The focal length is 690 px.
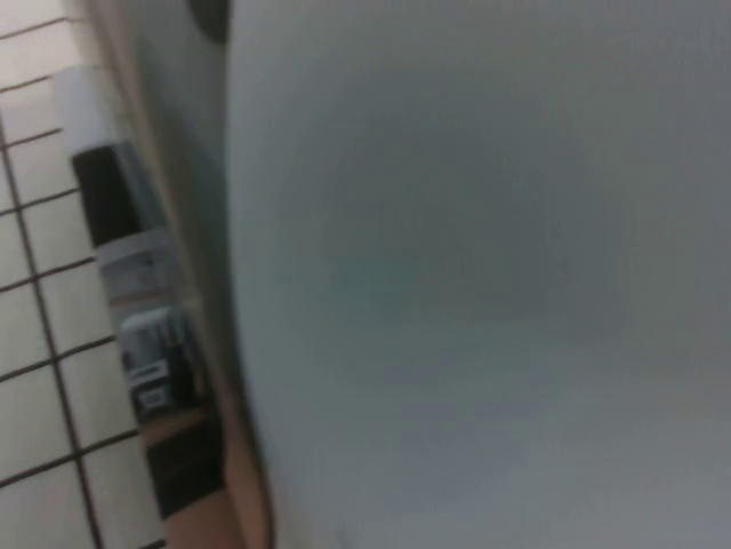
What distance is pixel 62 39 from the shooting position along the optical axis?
39.3cm

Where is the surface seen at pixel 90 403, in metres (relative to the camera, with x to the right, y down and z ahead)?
(-0.106, 0.047, 0.272)

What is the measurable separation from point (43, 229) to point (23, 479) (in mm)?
121

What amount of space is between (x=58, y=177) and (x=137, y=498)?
171 mm

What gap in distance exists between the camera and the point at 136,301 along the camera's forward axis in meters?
0.27

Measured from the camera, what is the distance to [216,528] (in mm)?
216

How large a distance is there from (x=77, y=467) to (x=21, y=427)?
1.18 inches

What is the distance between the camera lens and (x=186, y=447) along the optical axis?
0.757 feet

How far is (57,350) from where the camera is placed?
285 millimetres

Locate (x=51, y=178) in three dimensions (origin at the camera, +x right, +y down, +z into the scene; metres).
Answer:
(-0.151, -0.051, 0.341)

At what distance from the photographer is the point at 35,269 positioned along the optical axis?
0.31m

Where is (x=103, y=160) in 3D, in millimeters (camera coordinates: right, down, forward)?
(-114, -54, 307)

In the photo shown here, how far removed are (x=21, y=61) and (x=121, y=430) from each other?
0.23 meters

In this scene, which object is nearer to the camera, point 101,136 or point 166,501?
point 166,501

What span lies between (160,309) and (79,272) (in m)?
0.07

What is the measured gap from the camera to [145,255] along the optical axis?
278mm

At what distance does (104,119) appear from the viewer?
12.75 inches

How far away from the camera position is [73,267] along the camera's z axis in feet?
1.02

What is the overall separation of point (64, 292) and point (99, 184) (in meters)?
0.05

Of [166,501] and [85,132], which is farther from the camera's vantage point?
[85,132]
